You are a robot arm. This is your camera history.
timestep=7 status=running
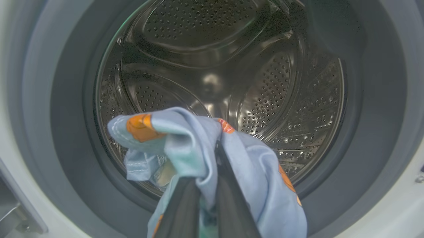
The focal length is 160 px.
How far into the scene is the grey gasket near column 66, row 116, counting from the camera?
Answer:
Its depth is about 133 mm.
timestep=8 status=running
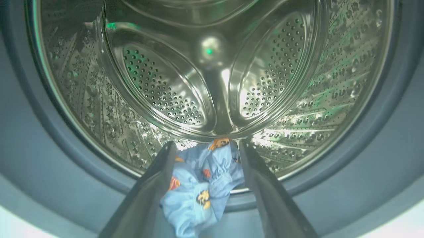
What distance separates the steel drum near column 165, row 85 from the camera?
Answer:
That's 408 mm.
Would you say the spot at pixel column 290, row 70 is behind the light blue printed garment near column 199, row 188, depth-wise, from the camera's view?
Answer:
Yes.
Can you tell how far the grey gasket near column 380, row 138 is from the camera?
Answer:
That's 132 mm.
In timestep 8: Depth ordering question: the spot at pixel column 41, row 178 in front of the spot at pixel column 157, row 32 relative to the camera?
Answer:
Yes.
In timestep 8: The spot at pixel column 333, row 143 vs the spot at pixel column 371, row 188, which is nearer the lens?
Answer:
The closer one is the spot at pixel column 371, row 188.
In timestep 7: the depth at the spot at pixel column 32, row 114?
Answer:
It's 105 mm away.
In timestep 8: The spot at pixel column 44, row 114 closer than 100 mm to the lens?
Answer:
No.
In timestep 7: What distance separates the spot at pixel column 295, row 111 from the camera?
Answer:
Depth: 441 mm.
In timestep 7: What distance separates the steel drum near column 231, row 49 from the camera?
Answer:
It's roughly 398 mm from the lens.
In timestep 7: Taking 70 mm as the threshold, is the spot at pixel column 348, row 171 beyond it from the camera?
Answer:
Yes.
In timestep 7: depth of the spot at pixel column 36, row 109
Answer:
Approximately 104 mm.
